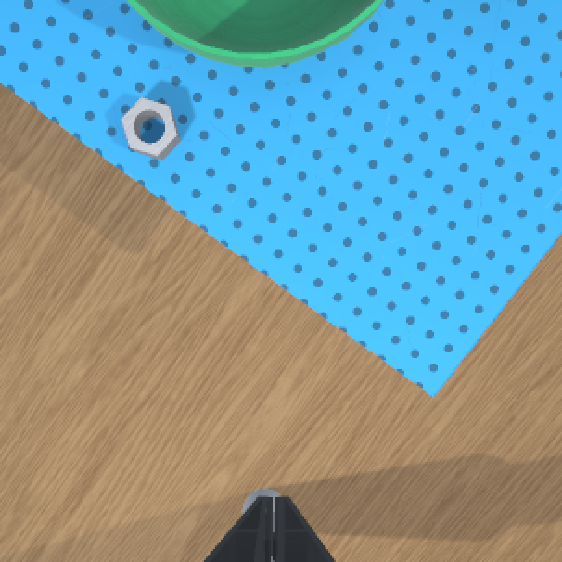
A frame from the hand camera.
How far must the jaws travel forward to reach the level of the nut at (140, 117)?

About 0.223 meters.

Should you shift left or right to be lined up with the nut at (140, 117)?

Left.

How much more forward travel do the fingers need to be level with the surface at (429, 329)?

Approx. 0.235 meters.

